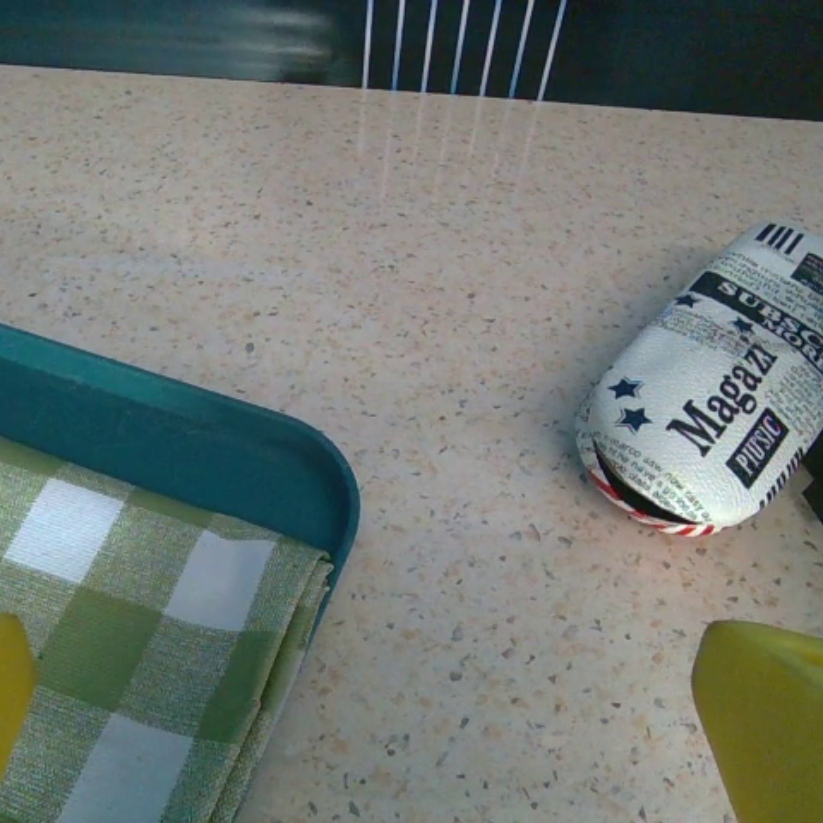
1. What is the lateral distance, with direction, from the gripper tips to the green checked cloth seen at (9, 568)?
left 9.2 cm
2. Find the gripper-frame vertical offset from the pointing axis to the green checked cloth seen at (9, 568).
down 4.3 cm
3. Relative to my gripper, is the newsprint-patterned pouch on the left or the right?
right
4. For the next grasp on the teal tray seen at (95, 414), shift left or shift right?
left
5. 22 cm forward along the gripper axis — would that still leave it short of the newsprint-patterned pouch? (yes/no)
no
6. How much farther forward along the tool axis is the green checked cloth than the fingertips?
6.7 cm
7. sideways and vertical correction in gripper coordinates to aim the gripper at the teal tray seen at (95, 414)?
left 8.6 cm, then down 2.7 cm
